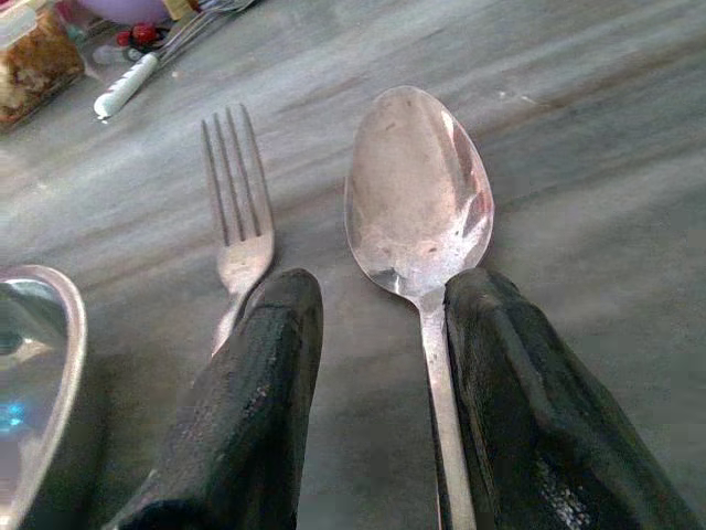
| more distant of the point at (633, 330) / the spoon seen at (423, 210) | spoon seen at (423, 210) |
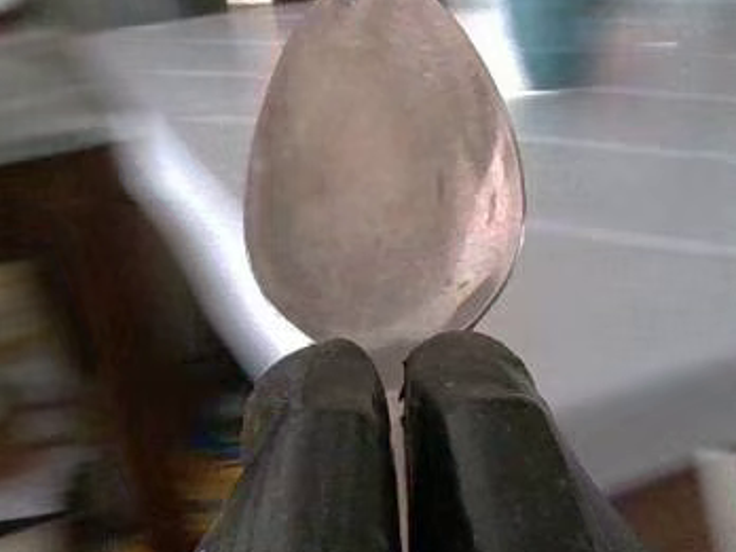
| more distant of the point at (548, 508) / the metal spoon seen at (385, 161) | metal spoon seen at (385, 161) |
